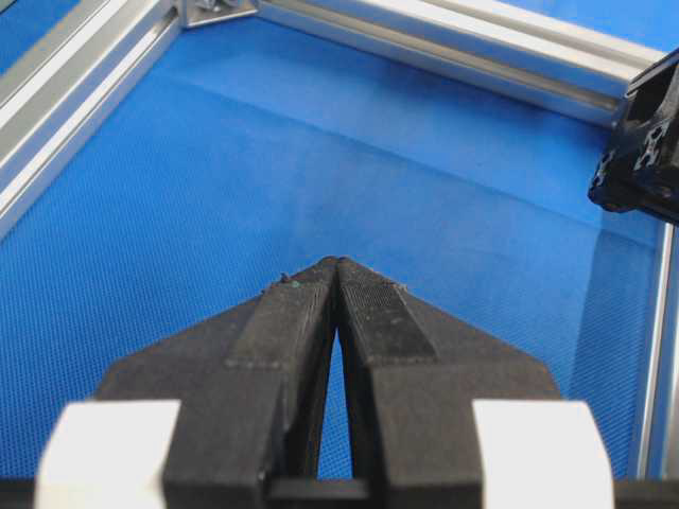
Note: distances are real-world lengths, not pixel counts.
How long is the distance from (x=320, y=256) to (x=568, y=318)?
9.6 cm

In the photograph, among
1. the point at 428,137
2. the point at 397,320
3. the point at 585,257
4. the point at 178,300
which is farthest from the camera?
the point at 428,137

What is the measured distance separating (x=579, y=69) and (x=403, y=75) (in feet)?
0.260

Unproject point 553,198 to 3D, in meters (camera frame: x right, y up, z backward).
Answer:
(0.095, 0.022, -0.285)

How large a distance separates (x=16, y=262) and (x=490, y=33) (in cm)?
21.6

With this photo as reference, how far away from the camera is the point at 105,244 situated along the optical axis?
9.97 inches

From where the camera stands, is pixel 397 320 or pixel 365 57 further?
pixel 365 57

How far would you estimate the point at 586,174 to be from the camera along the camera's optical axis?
11.58 inches

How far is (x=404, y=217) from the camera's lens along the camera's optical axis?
0.895 ft

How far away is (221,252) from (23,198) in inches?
3.04

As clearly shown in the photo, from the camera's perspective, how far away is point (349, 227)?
0.268 metres

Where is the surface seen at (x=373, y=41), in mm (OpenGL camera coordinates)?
(22, 98, -319)

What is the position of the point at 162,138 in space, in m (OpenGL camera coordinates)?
(-0.070, 0.047, -0.286)

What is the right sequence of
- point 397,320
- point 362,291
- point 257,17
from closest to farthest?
point 397,320
point 362,291
point 257,17

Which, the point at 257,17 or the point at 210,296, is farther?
the point at 257,17

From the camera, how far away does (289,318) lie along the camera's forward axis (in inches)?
3.84

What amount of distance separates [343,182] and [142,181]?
0.081 m

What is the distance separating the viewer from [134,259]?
0.251 meters

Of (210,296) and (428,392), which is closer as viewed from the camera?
(428,392)

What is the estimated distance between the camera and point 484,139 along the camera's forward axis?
0.301 metres

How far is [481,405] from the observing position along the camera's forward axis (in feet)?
0.221

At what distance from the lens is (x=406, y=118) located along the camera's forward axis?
305 millimetres
